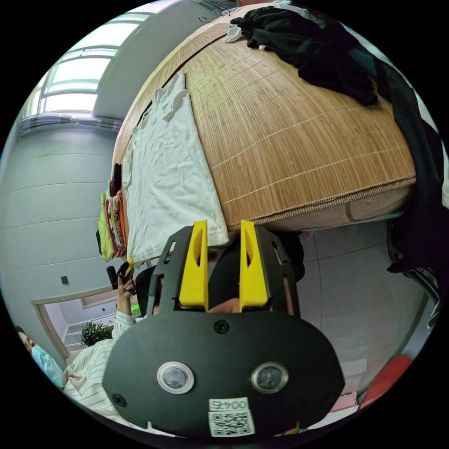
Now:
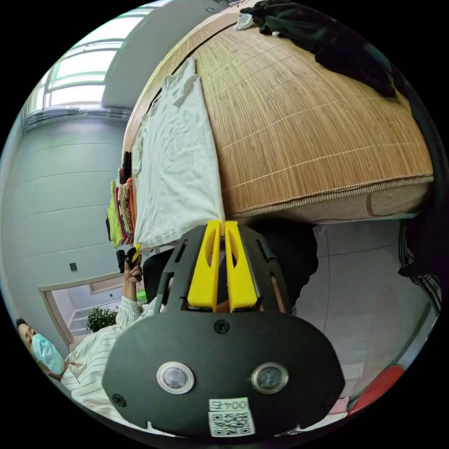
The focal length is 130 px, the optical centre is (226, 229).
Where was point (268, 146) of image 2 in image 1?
[252, 165]
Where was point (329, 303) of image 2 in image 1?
[323, 304]
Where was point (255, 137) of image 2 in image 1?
[241, 156]
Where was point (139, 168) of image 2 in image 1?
[129, 180]
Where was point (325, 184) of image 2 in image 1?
[303, 198]
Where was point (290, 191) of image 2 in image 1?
[272, 206]
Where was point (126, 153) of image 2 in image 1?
[116, 164]
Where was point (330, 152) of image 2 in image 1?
[308, 167]
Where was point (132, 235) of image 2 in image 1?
[123, 249]
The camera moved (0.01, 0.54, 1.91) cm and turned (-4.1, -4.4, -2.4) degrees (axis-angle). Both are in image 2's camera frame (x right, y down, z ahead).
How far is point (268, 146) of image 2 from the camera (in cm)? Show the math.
Match in image 1: (252, 165)
Lens distortion: too large to triangulate
Depth ≈ 15.7 cm
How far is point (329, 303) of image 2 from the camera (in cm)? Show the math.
Match in image 1: (323, 304)
Lens distortion: too large to triangulate
Depth ≈ 64.1 cm
